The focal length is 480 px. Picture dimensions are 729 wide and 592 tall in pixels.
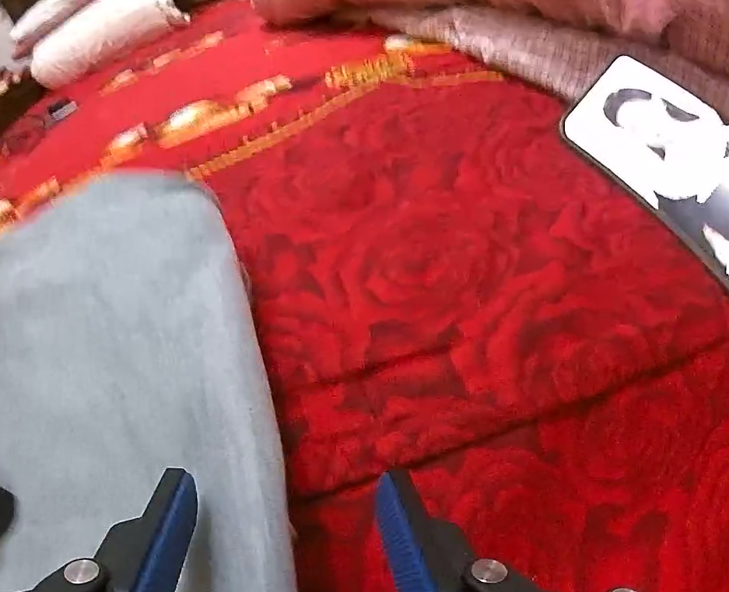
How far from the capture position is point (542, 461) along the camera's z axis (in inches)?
5.98

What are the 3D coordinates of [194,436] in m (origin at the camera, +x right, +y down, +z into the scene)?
(-0.052, 0.043, 0.136)

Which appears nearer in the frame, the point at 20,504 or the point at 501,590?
the point at 501,590

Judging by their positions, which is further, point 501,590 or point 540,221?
point 540,221

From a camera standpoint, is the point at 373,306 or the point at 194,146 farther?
the point at 194,146

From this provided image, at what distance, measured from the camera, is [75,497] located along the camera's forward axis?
127mm

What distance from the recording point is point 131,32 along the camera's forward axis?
48.22 inches

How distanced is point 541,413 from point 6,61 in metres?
2.676

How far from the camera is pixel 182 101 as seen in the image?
20.15 inches

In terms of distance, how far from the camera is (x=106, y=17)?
118.0 cm

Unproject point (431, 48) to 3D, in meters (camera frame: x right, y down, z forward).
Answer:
(0.074, -0.248, 0.432)

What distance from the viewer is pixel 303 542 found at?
144 millimetres

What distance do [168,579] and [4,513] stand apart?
10.3 cm

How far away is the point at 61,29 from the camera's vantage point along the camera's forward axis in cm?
118.5

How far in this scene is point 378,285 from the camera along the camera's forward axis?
0.680 feet

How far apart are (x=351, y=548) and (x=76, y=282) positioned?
0.147 metres

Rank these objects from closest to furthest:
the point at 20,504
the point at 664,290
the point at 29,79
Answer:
1. the point at 20,504
2. the point at 664,290
3. the point at 29,79

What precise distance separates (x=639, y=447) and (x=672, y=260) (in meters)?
0.095

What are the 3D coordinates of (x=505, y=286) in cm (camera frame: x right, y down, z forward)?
(5.9, -0.5, 19.5)

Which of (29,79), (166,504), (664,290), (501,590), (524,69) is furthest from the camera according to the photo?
(29,79)

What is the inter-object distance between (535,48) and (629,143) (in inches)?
5.10

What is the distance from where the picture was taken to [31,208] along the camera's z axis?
0.407 meters

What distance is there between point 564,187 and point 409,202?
3.32 inches
